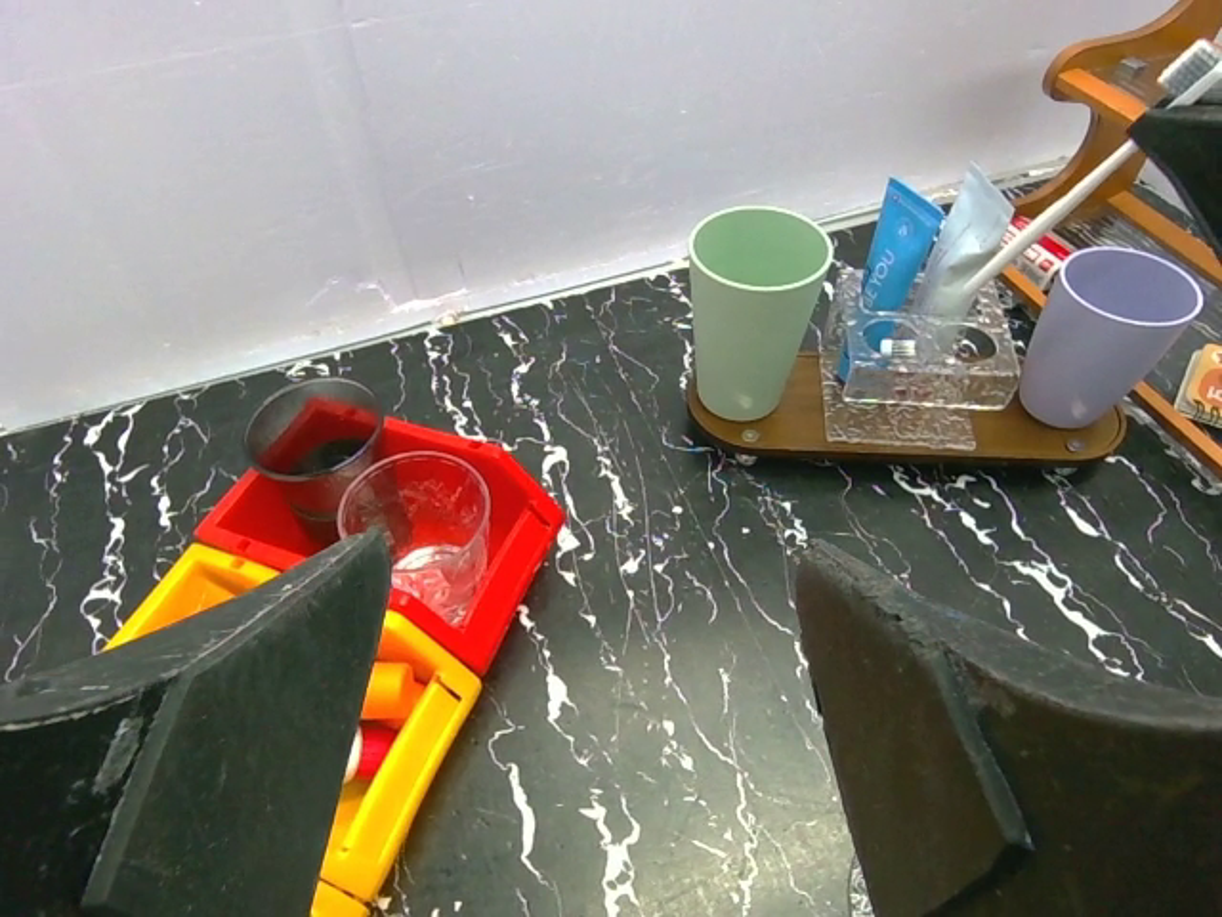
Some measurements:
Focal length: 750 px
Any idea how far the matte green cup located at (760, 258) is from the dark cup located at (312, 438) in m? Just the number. 0.32
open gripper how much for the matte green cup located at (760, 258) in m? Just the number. 0.08
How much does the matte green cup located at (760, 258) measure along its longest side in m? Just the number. 0.14
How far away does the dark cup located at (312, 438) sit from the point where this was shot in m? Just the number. 0.48
